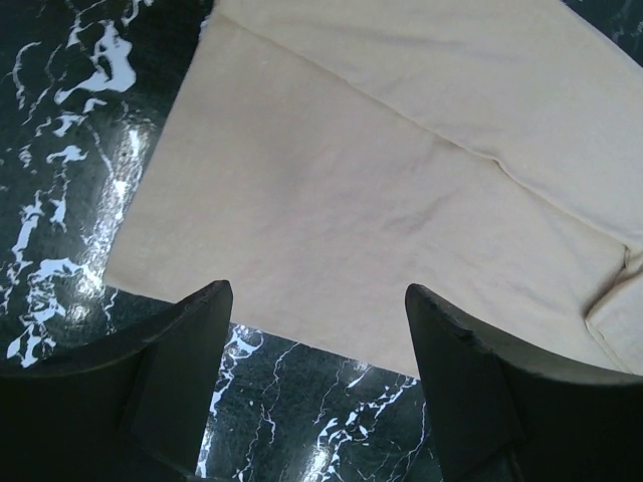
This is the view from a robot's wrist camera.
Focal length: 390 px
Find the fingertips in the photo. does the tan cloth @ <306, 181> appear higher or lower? higher
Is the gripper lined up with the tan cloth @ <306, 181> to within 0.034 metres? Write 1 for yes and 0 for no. 0
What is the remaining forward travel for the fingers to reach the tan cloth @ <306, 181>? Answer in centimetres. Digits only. 14
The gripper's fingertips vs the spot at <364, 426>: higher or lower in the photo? higher
